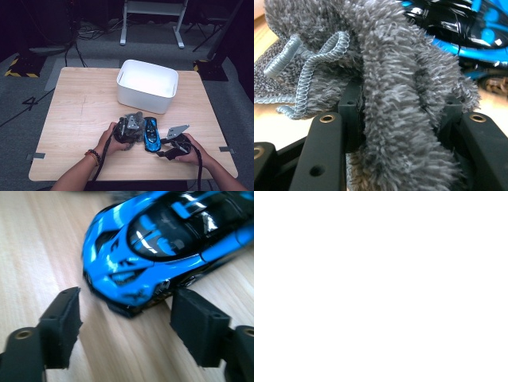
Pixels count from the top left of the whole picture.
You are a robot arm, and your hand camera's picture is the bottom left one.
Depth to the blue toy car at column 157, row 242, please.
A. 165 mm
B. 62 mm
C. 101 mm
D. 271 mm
C.

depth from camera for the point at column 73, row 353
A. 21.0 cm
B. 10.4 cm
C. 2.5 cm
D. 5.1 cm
B.

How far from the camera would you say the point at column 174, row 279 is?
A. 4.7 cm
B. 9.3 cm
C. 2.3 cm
B.

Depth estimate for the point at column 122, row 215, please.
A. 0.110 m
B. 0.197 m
A.

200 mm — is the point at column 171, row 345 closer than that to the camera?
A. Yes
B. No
A.

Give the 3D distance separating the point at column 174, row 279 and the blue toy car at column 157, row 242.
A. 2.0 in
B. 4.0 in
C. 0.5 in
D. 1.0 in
D.

